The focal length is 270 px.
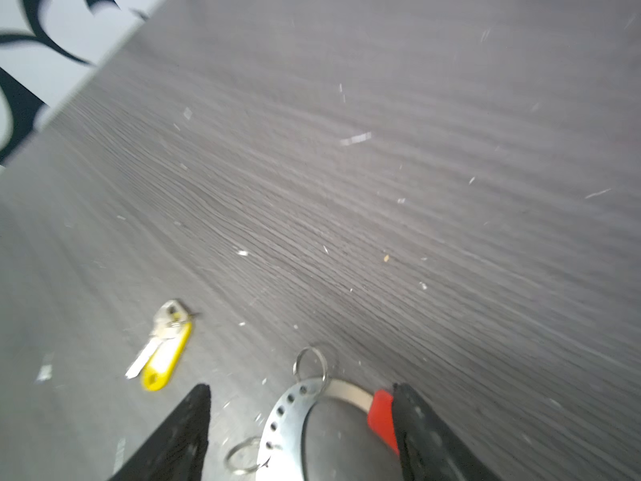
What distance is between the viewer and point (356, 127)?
0.702ft

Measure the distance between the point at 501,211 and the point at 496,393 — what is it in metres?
0.091

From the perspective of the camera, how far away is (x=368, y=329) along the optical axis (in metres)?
0.153

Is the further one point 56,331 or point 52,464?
point 56,331

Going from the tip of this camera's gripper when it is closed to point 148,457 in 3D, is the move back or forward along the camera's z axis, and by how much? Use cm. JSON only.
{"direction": "back", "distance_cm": 3.8}

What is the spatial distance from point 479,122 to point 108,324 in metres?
0.301

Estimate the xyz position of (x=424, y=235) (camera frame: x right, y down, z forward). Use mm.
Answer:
(62, -3, 168)

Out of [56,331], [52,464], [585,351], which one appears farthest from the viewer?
[56,331]

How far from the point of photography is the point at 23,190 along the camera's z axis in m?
0.299

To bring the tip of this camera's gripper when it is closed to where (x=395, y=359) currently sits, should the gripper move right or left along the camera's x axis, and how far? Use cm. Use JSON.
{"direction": "right", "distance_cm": 4.6}

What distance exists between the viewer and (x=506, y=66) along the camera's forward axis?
8.01 inches

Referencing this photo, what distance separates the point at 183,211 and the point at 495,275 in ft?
0.743

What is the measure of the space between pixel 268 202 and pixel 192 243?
68mm

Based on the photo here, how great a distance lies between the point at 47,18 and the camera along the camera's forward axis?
366 millimetres

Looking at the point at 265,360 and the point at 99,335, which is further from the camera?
the point at 99,335

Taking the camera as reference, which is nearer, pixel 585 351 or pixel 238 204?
pixel 585 351

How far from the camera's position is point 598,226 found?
0.149 metres

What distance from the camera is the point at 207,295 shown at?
185 mm

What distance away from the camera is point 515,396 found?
12.8 centimetres

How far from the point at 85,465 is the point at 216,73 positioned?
1.100 ft

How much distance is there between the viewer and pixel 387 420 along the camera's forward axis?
0.438 ft

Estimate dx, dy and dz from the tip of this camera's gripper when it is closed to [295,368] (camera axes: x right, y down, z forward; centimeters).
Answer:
(-0.8, 1.8, 5.9)

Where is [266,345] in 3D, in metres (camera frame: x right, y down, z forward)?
(-0.034, 0.060, 0.162)

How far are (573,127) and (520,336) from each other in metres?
0.126

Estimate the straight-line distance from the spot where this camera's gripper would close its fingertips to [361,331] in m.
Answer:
0.067

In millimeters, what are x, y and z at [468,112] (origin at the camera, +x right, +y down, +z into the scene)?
(102, -83, 196)

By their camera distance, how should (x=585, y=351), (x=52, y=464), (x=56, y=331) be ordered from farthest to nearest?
1. (x=56, y=331)
2. (x=52, y=464)
3. (x=585, y=351)
